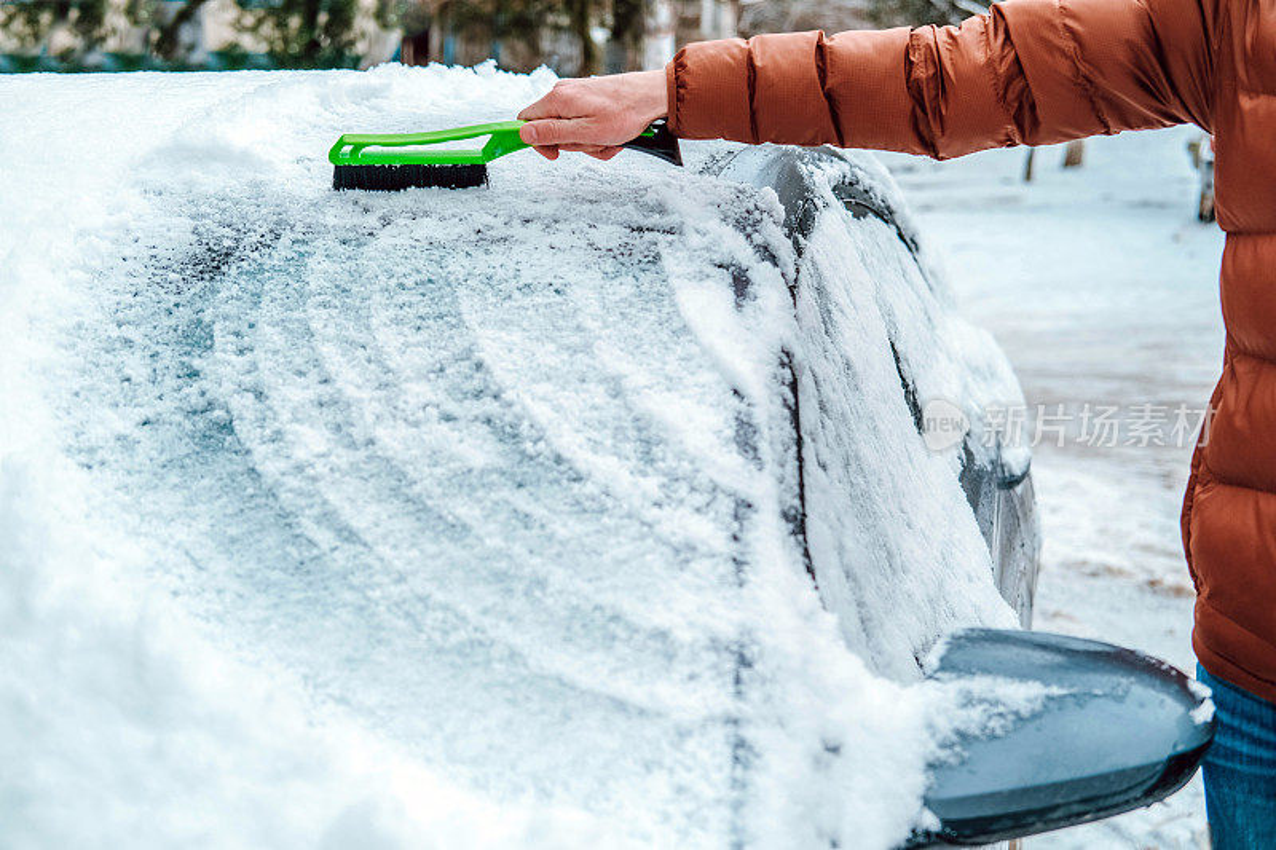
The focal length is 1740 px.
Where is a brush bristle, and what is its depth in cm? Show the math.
Location: (407, 177)
Opposite edges: (332, 177), (487, 176)
Span in the image = sqrt((487 - 332)^2 + (177 - 176)^2) = 155 px
Real span: about 18.0 cm
Distance from the camera = focal length * real span / span in the image = 1740 * 18.0 / 155 = 202.1 cm
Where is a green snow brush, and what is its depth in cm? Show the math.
Location: (447, 163)
Opposite edges: (332, 163), (677, 141)
Span in the image = sqrt((677 - 332)^2 + (163 - 141)^2) = 346 px
Real span: about 40.2 cm
Distance from the camera = focal length * real span / span in the image = 1740 * 40.2 / 346 = 202.2 cm
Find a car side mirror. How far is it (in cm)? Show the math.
Location: (1066, 740)
Opposite edges: (932, 782), (1203, 692)
Span in the image = sqrt((1203 - 932)^2 + (782 - 692)^2) = 286 px
Real span: about 27.3 cm
Distance from the camera = focal length * real span / span in the image = 1740 * 27.3 / 286 = 166.1 cm
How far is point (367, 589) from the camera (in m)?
1.71
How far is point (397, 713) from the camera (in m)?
1.64
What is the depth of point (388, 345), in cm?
184.2
